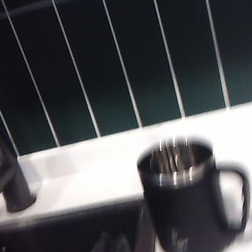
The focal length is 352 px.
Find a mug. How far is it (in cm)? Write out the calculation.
Location: (188, 208)
Opposite edges: (150, 213), (248, 179)
Size in pixels = √((248 − 150)² + (213 − 179)²) = 104 px
Actual size ≈ 11.0 cm
Depth = focal length × actual size / size in pixels = 352 × 11.0 / 104 = 37.2 cm
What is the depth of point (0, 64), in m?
0.590
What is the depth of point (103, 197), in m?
0.547
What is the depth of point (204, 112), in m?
0.601
